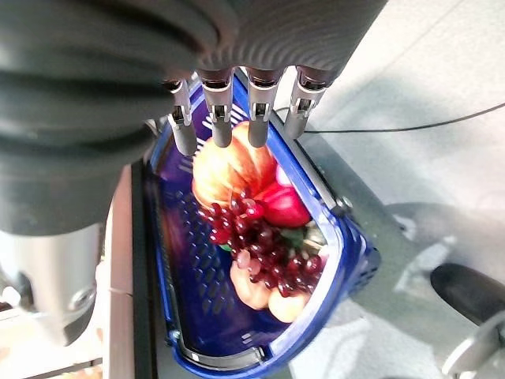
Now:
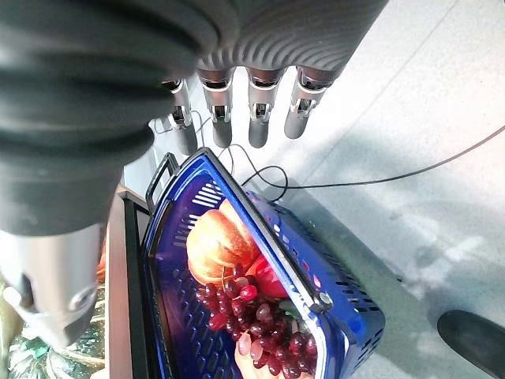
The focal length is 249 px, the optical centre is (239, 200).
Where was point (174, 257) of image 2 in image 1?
[179, 180]
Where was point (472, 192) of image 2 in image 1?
[499, 147]
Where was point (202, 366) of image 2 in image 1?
[199, 277]
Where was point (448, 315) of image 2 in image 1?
[444, 266]
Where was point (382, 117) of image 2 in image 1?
[420, 59]
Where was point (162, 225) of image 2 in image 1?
[169, 148]
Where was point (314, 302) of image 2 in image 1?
[336, 204]
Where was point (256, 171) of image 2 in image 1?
hidden
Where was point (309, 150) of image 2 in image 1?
[333, 91]
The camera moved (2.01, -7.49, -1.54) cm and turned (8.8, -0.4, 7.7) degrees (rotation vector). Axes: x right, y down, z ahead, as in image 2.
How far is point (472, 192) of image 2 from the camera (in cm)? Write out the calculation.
In image 1: (499, 147)
Lens distortion: small
Corrected for the turn = (499, 147) rotated by (-8.8, 0.4, -7.7) degrees = (488, 152)
Shift in y = 152 − 192 = -40 px
Pixels from centre = 152 − 200 = -48 px
Depth = (focal length × move down − pixels from centre × move ahead) ÷ shift = (249 × (-7.49) − (-48) × (-1.54)) ÷ (-40) = (-1865.01 − 73.92) ÷ (-40) = -1938.93 ÷ (-40) = 48.5 cm
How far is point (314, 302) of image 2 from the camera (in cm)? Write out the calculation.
In image 1: (336, 204)
Lens distortion: small
Corrected for the turn = (336, 204) rotated by (-8.8, 0.4, -7.7) degrees = (341, 229)
Shift in y = 229 − 302 = -73 px
Pixels from centre = 229 − 200 = 29 px
Depth = (focal length × move down − pixels from centre × move ahead) ÷ shift = (249 × (-7.49) − 29 × (-1.54)) ÷ (-73) = (-1865.01 − (-44.66)) ÷ (-73) = -1820.35 ÷ (-73) = 24.9 cm
